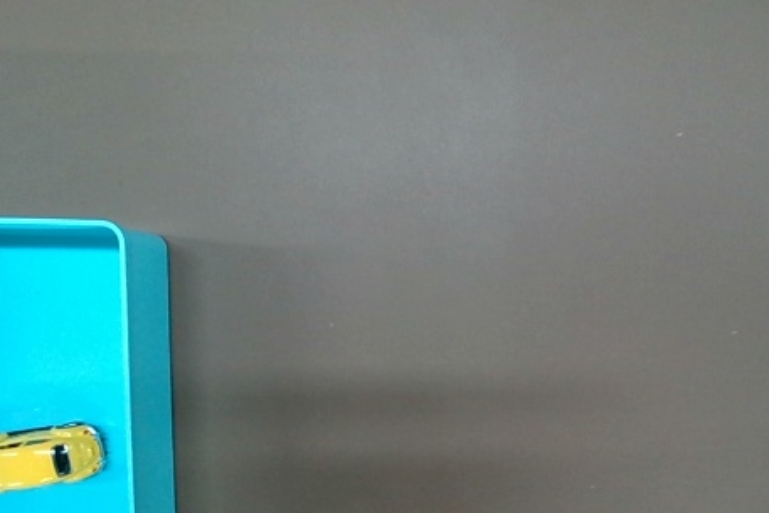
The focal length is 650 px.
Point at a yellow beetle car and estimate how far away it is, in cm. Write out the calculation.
Location: (39, 456)
Opposite edges: (30, 429), (38, 486)
Size in the image = √((38 - 30)² + (486 - 429)²) = 58 px
Physical size ≈ 4.7 cm
Depth = focal length · physical size / size in the image = 650 · 4.7 / 58 = 52.7 cm
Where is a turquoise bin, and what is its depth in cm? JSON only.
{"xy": [32, 322], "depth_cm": 53.7}
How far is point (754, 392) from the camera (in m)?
0.566
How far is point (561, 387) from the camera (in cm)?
56.0
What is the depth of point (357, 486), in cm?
56.6
